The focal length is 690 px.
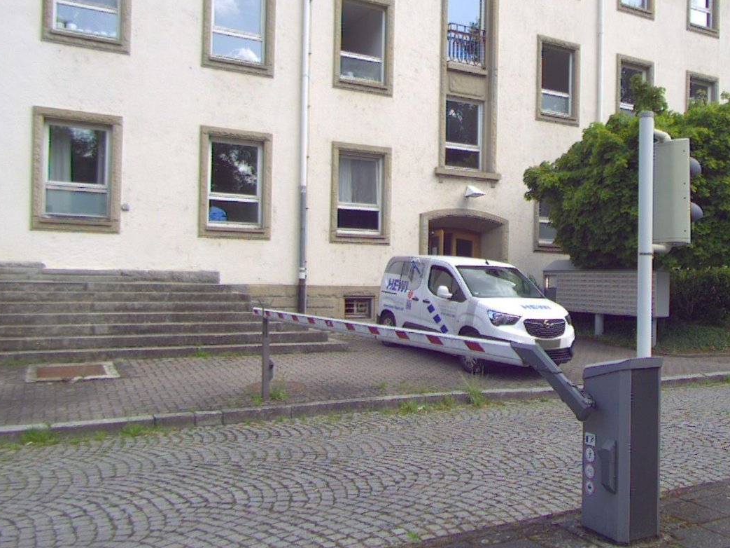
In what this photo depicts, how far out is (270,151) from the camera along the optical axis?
1563 cm

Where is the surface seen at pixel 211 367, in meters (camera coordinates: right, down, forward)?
(-2.18, 1.29, 10.18)

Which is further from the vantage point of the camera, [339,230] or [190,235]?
[339,230]

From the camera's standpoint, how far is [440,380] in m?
9.71

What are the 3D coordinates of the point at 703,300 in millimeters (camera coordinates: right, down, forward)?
(10102, 784, 19664)

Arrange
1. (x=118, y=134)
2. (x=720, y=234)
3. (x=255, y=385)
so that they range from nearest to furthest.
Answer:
(x=255, y=385)
(x=720, y=234)
(x=118, y=134)

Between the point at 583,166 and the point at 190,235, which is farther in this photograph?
the point at 190,235

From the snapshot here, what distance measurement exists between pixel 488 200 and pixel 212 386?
10.8 meters

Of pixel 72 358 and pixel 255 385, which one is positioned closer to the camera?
pixel 255 385

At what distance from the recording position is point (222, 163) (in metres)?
19.9

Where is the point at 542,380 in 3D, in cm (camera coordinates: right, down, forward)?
(269, 155, 1024)

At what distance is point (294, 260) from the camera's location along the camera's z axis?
15854mm

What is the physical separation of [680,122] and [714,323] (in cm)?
506

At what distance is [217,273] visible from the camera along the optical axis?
15.2 meters

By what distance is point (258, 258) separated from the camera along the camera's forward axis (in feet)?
51.0

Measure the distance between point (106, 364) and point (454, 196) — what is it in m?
9.90

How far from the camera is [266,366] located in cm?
1037

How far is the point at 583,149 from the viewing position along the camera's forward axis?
14741mm

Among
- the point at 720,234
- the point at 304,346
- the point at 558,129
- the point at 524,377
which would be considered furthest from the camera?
the point at 558,129

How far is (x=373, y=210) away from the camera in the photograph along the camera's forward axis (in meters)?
16.7

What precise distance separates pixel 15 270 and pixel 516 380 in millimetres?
9189

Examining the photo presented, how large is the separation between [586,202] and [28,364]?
10.2m

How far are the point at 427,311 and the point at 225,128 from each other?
6.37 m
